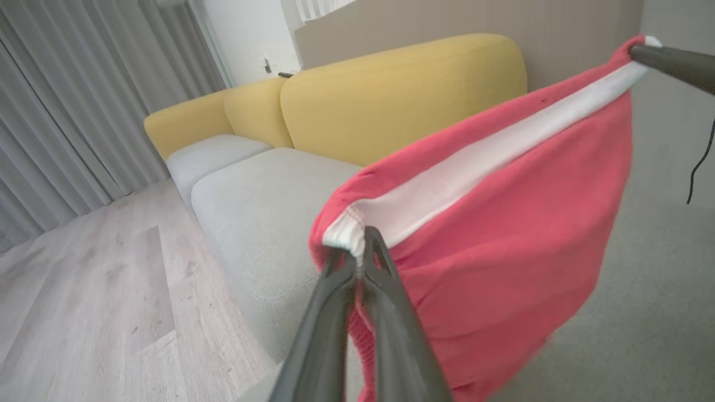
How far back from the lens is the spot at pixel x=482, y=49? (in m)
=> roughly 0.643 meters
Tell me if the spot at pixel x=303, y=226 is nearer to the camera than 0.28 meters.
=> no
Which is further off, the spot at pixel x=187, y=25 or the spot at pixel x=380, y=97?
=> the spot at pixel x=187, y=25
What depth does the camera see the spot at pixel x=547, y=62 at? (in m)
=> roughly 0.728 meters
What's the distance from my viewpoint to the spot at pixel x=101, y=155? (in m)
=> roughly 2.578 meters
